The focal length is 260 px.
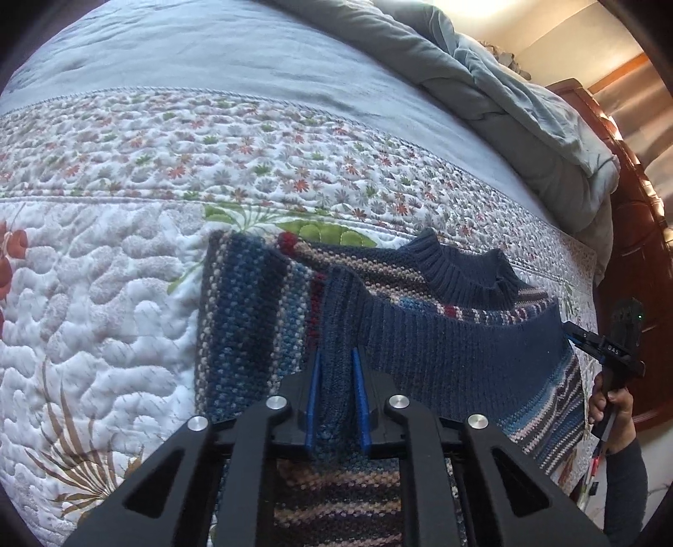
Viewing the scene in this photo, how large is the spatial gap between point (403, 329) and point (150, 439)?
158 millimetres

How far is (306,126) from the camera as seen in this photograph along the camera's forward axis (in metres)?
0.23

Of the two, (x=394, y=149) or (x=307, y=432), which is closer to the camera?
(x=307, y=432)

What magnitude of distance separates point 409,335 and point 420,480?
0.369 feet

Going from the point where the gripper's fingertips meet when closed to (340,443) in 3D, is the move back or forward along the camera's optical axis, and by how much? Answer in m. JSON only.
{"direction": "back", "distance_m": 0.023}

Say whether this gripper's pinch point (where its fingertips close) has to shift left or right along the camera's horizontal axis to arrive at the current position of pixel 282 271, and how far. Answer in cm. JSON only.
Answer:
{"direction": "left", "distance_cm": 2.8}

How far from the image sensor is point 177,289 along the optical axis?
0.403 feet

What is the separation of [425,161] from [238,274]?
0.28 metres

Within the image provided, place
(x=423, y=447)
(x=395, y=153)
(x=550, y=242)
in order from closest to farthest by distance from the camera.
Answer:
1. (x=423, y=447)
2. (x=395, y=153)
3. (x=550, y=242)

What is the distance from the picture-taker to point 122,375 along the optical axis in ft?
0.30

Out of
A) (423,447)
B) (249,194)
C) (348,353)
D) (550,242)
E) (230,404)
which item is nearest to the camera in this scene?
(423,447)

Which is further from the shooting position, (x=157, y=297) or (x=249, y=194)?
(x=249, y=194)

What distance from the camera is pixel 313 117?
0.776ft

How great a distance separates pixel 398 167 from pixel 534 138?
509 mm

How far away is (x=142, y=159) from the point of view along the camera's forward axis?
5.22 inches

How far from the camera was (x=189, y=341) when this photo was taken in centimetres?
11.8

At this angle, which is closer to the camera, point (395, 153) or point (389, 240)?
point (389, 240)

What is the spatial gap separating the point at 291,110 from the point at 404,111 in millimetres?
213

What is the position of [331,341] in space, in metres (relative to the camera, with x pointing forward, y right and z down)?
(0.129, -0.002, 0.028)

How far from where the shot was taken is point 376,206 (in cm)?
21.8

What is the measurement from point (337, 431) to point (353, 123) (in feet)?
0.98

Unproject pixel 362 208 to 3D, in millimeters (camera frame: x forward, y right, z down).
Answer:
(211, 23, -66)

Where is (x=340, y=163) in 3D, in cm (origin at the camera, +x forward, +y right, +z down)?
(22.0, 0.4, -11.3)

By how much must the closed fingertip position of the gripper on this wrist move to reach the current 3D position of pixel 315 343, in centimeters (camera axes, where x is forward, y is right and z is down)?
(0.0, -1.0, -0.5)

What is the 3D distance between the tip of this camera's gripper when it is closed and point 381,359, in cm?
2.9

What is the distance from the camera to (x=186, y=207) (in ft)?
0.46

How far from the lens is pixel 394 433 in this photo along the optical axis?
6.8 centimetres
